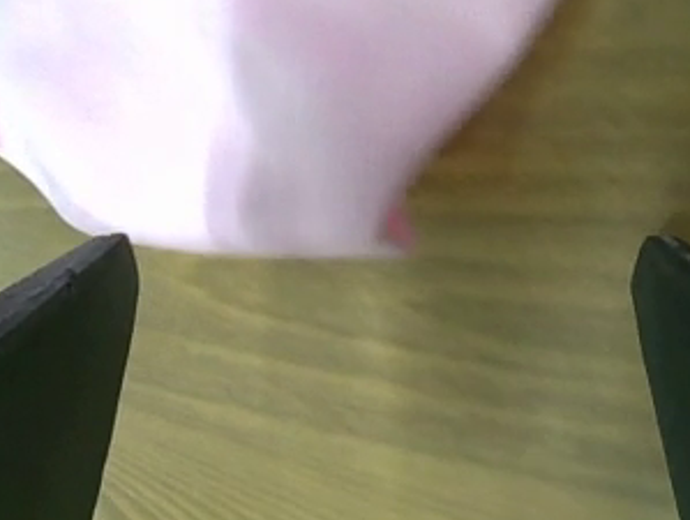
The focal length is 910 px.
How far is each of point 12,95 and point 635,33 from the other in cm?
13.7

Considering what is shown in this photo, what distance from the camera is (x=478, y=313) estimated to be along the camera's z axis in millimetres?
188

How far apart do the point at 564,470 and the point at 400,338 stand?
4.6 cm

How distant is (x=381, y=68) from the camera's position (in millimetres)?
167

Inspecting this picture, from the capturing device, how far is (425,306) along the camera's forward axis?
197mm

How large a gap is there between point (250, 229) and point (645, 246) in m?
0.076

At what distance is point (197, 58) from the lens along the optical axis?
17.4cm

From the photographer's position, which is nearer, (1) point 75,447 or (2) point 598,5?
(1) point 75,447

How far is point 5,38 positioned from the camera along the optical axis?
0.206 m

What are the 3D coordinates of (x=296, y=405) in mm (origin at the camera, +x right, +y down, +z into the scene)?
(-12, 36, 226)

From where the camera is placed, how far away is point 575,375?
0.175 metres

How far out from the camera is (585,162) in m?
0.169

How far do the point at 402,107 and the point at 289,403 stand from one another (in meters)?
0.091

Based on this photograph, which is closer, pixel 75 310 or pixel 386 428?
pixel 75 310

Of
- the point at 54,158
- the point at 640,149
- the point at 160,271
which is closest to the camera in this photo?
the point at 640,149

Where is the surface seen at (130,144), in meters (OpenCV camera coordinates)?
(-0.045, -0.024, 0.190)

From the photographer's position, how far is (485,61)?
0.165 meters

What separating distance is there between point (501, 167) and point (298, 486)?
3.91 inches

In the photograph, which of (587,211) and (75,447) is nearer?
(75,447)

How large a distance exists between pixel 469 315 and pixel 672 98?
61mm

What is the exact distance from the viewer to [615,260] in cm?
16.8

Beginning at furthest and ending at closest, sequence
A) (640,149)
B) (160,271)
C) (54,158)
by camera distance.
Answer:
1. (160,271)
2. (54,158)
3. (640,149)

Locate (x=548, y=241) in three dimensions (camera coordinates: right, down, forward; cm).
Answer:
(4.0, -0.4, 17.6)
